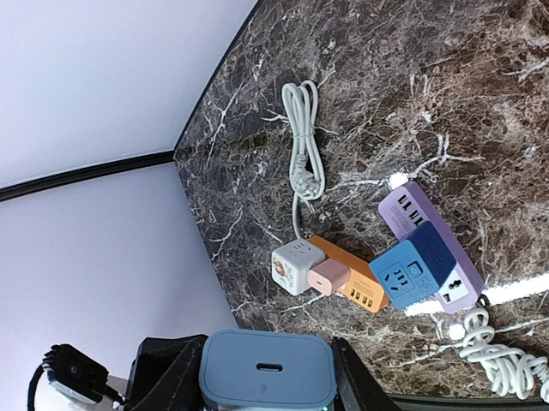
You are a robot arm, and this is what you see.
(1) To separate the pink charger from the blue cube socket by inserting the gripper between them, on which side of the pink charger does it enter in the image, left or right? Return JSON.
Solution: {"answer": "right"}
(2) Reading the scene left to right like a line of text, which comes first, the blue cube socket or the pink charger? Return JSON.
Solution: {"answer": "the pink charger"}
(3) Of the statements the plug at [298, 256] is nearer or the blue cube socket is nearer, regarding closeness to the lens, which one holds? Return JSON.
Solution: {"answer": "the blue cube socket is nearer"}
